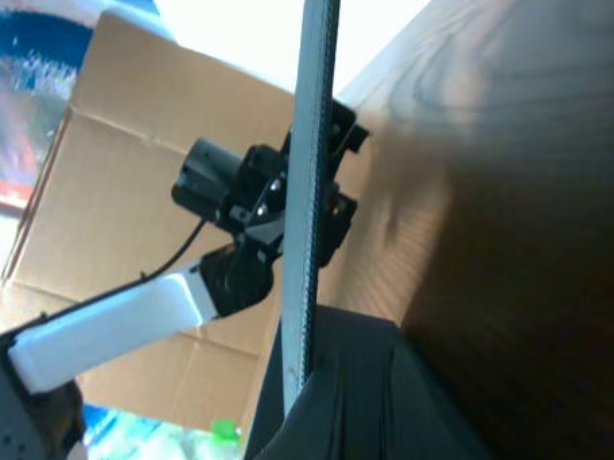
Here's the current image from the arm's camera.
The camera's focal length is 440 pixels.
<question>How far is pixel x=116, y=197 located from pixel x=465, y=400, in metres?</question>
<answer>Around 0.919 m.</answer>
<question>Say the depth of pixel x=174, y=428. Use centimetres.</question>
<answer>108.8 cm or so.</answer>
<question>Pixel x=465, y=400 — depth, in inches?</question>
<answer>The camera is 7.9 in from pixel x=465, y=400.</answer>
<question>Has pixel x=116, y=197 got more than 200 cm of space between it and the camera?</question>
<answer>no</answer>
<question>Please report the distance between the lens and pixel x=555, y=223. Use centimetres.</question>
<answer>Maybe 17.0 cm.</answer>
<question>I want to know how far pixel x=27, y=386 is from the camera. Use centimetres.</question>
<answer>About 40.2 cm from the camera.</answer>
